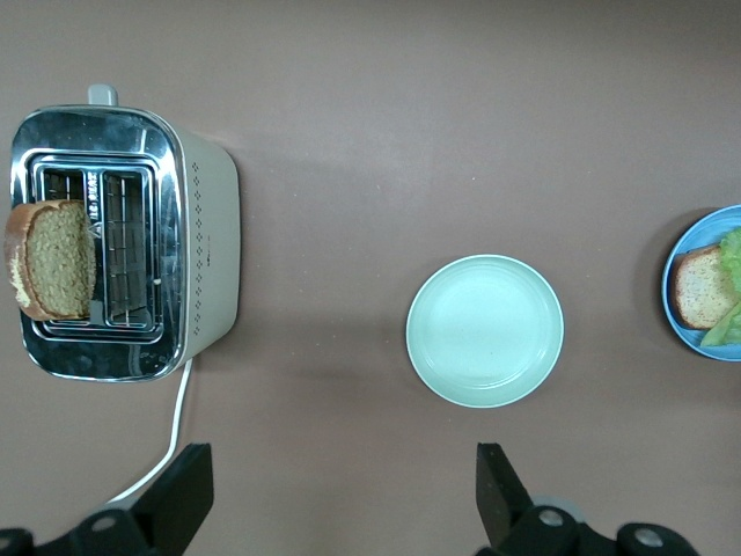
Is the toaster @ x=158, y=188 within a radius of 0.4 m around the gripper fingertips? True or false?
true
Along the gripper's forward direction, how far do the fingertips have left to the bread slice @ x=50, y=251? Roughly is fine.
Roughly 9 in ahead of the tips.
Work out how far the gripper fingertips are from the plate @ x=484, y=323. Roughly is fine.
18 in away.
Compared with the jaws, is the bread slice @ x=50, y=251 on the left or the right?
left
